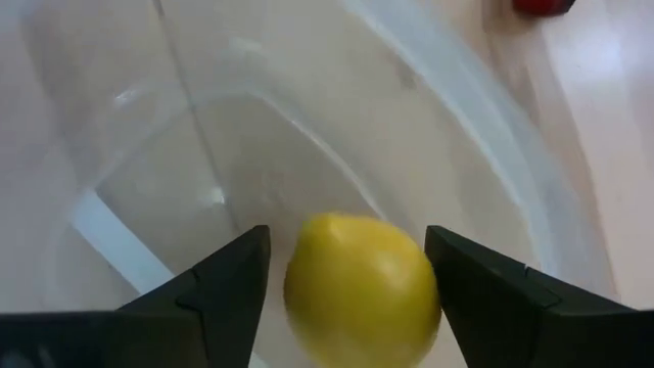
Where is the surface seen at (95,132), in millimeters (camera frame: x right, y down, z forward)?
(-80, -18, 116)

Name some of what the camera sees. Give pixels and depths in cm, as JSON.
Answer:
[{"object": "yellow lemon", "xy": [364, 286], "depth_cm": 8.3}]

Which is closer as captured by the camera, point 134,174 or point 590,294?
point 590,294

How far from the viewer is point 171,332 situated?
50 mm

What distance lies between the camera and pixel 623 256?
147 millimetres

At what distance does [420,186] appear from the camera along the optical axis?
13.3 centimetres

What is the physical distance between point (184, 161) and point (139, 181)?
0.02 meters

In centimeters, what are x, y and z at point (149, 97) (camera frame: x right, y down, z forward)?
(-6.3, -3.0, 11.8)

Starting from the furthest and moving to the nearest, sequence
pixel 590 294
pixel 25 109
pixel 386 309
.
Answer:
pixel 25 109 > pixel 386 309 > pixel 590 294

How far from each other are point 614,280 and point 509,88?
0.10 metres

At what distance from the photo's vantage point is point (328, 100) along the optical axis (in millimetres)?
127

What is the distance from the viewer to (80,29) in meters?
0.12

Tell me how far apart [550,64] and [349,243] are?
0.12m

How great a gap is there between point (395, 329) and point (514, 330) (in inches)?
1.07

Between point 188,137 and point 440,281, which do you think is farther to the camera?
point 188,137

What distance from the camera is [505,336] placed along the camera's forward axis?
67 mm

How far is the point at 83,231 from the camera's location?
0.379 ft

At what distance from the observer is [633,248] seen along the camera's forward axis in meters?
0.15
